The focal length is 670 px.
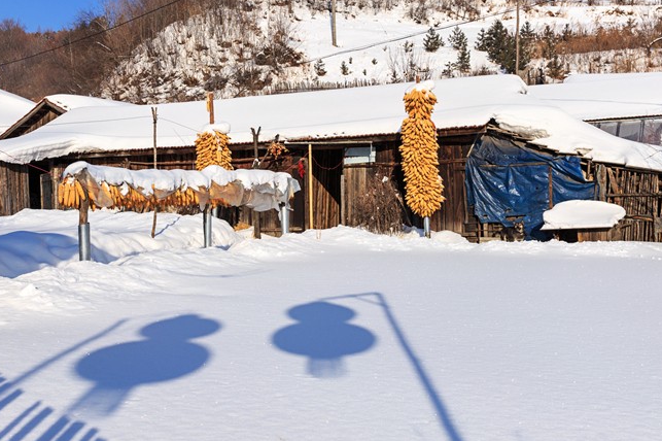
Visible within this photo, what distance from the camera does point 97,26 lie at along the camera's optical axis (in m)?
48.3

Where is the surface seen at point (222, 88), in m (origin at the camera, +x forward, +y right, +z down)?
(41.43, -6.85, -8.37)

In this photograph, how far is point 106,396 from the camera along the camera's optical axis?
4.33 meters

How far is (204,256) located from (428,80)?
8112 millimetres

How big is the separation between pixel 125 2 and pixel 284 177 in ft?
129

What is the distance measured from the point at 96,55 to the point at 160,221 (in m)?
34.1

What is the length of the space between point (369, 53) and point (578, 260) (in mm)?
35156

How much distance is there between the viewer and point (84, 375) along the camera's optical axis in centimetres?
477

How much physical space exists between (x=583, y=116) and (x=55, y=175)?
17.8 m

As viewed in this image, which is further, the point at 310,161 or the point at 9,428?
the point at 310,161

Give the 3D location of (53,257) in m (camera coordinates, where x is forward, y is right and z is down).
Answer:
(11.39, -4.84, 0.63)

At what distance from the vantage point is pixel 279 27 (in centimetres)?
4806

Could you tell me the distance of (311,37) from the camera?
48.2 meters

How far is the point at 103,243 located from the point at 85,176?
9.42 feet

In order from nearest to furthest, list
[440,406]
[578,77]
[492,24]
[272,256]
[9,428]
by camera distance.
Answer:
[9,428], [440,406], [272,256], [578,77], [492,24]

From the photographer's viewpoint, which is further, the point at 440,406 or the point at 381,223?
the point at 381,223

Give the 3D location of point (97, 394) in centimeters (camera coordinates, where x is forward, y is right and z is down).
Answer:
(436, -153, 113)

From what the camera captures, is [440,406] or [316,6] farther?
[316,6]

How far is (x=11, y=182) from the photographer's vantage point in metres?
22.5

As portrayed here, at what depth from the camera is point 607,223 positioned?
15076 mm

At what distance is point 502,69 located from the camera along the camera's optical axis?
130ft

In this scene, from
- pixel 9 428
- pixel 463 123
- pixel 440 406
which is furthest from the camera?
pixel 463 123

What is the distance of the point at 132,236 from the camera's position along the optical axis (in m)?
13.3
